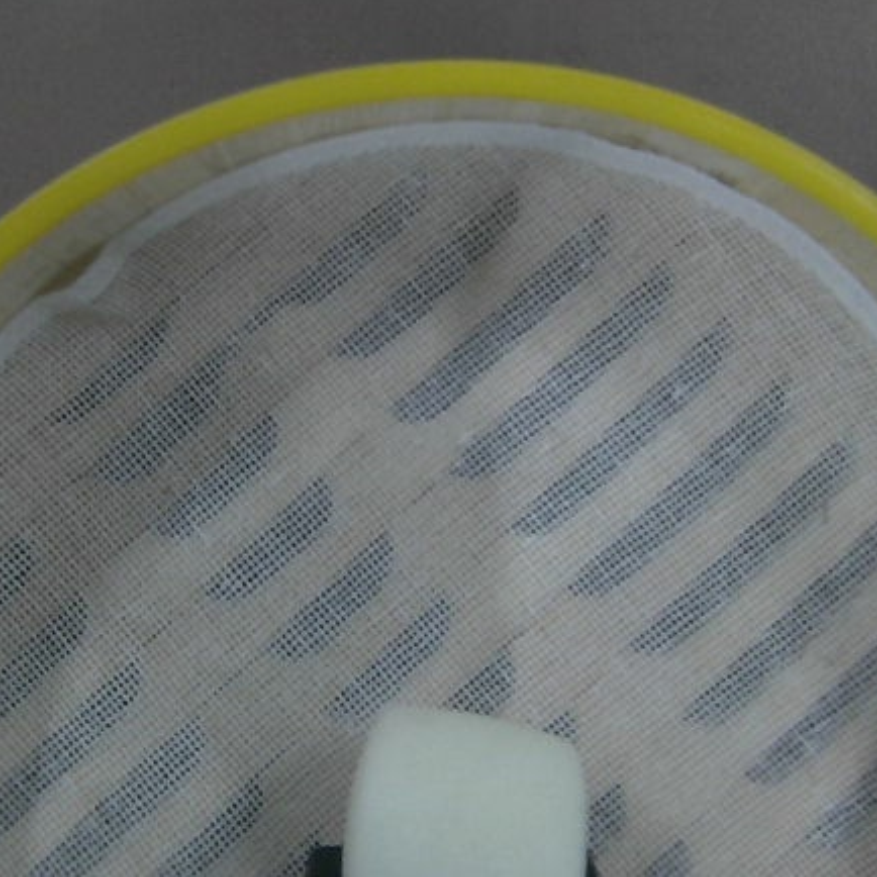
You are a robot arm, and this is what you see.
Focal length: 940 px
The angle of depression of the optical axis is 87 deg.
